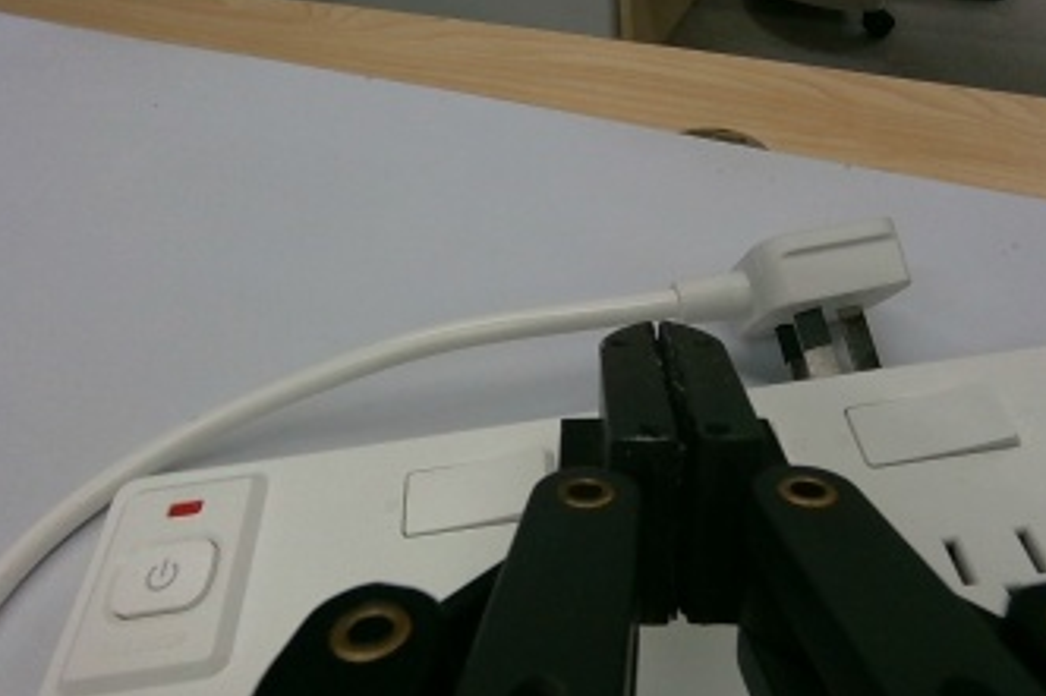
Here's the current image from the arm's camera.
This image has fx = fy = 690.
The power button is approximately 2 centimeters in width.
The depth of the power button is 12 centimeters.
